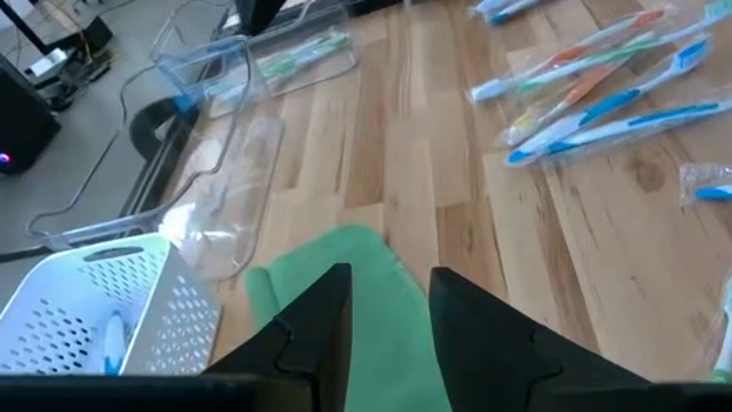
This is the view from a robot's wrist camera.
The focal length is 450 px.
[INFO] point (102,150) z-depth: 275.6 centimeters
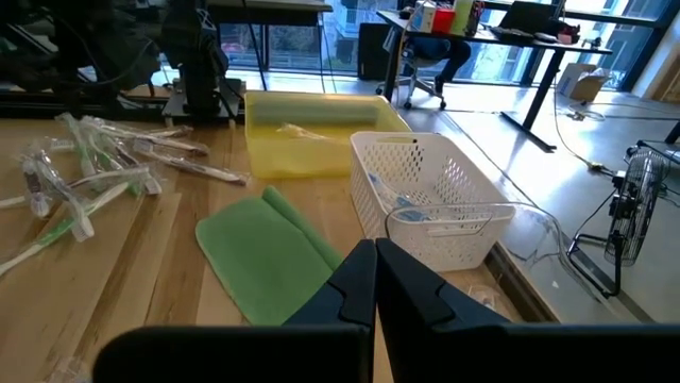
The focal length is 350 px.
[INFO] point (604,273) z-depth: 163.8 centimeters
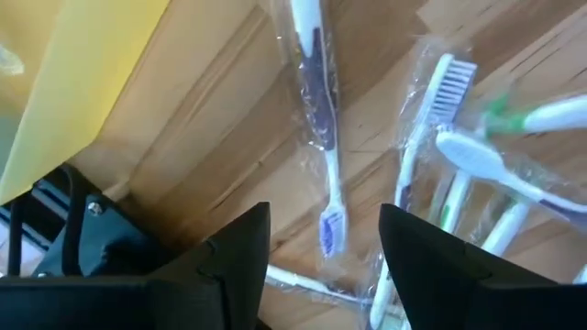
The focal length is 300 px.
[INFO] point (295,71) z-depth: 14.9 centimeters
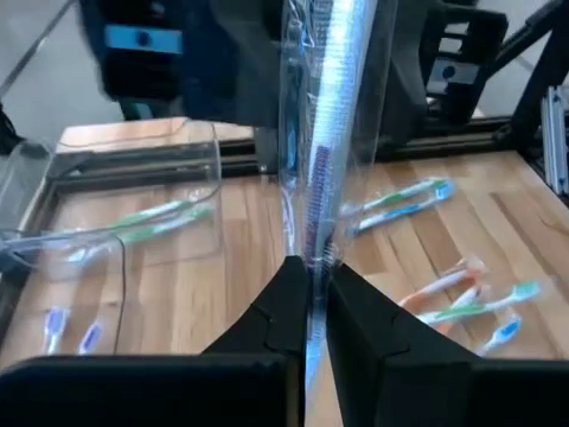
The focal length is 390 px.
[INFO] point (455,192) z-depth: 56.6 centimeters
